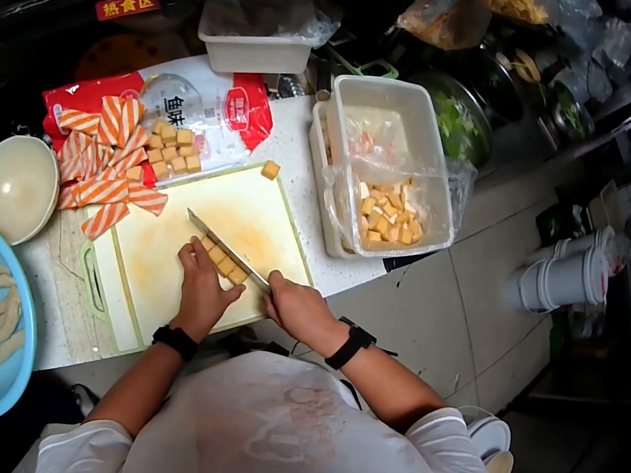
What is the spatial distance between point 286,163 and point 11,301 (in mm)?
562

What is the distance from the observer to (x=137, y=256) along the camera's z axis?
19.64 inches

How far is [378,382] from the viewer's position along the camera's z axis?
41.7 cm

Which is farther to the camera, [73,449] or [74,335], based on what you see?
[74,335]

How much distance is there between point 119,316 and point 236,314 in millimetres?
196

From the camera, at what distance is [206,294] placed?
1.519ft

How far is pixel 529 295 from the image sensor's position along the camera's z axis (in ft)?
5.30

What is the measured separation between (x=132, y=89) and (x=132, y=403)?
487 mm

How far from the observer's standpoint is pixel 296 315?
451mm

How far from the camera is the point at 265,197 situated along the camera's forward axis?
23.54 inches

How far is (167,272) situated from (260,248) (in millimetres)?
162

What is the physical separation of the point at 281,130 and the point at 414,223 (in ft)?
1.02

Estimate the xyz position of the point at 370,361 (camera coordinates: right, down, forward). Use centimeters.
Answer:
(8.0, 16.6, 43.7)

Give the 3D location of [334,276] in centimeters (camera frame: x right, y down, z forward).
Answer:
(3.6, 7.4, 63.4)

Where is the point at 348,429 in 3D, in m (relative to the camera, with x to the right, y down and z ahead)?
(0.041, 0.177, 0.281)

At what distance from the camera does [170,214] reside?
1.757 ft

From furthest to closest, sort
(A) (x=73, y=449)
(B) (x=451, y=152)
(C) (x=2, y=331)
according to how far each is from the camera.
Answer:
(B) (x=451, y=152)
(C) (x=2, y=331)
(A) (x=73, y=449)

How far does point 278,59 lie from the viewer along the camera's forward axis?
1.725 ft

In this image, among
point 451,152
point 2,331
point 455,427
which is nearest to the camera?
point 455,427

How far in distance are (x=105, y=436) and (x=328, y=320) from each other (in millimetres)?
318

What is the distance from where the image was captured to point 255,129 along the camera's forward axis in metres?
0.63

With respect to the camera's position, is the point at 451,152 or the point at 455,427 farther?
the point at 451,152

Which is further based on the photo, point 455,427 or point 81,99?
point 81,99
